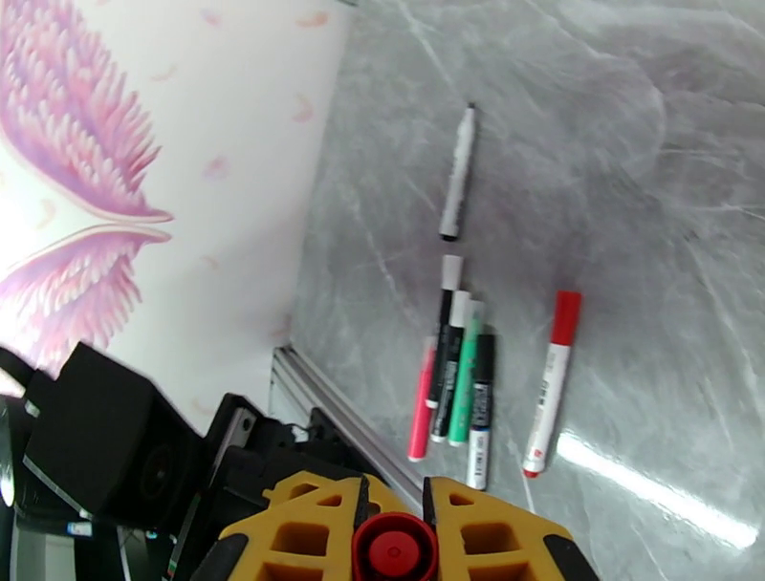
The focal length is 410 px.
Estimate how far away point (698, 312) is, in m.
0.193
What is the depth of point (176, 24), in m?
0.495
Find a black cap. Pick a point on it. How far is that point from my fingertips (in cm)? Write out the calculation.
Where the fingertips would meet: at (402, 493), depth: about 9.0 cm
Black cap: at (487, 341), depth: about 33.0 cm
Forward = object depth - fingertip depth = 33.0 - 9.0 = 24.0 cm
Right of the fingertips: about 7.6 cm
Down from the fingertips: about -0.8 cm
Total distance = sqrt(forward^2 + right^2 + down^2) = sqrt(24.0^2 + 7.6^2 + (-0.8)^2) = 25.2 cm
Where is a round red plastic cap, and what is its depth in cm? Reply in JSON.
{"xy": [394, 551], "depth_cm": 6.2}
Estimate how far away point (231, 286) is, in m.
0.696
